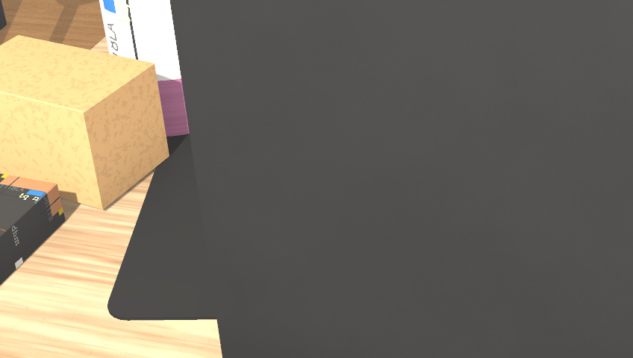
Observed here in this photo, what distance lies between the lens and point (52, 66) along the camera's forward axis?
2.173ft

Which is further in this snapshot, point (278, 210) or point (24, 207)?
point (24, 207)

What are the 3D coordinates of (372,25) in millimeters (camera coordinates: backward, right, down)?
(-393, 20, -54)

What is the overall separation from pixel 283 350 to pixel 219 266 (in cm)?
4.9

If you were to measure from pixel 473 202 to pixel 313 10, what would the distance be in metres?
0.093

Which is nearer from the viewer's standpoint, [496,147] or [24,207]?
[496,147]

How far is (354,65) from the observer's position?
0.404m

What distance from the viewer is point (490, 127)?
1.300 feet

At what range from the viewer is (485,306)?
43.9 cm

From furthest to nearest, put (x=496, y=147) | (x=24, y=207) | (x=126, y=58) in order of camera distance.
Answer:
(x=126, y=58), (x=24, y=207), (x=496, y=147)

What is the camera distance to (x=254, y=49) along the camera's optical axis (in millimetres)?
417

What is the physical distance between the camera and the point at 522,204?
408 mm

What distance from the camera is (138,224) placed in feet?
2.071

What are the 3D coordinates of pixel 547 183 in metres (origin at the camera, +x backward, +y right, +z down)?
(-0.399, 0.083, 0.001)

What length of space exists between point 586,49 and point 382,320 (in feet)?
0.504

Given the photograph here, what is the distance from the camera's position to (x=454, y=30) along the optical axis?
0.382 meters

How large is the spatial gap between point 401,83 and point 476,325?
10.9cm

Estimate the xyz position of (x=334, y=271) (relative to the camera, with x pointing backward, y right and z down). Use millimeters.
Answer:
(-460, 7, 38)

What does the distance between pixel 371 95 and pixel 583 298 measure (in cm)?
11.1

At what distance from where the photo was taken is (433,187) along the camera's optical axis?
0.419m

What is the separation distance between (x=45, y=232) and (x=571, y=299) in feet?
1.054

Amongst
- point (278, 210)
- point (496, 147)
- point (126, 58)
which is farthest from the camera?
point (126, 58)

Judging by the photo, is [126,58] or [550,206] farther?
[126,58]
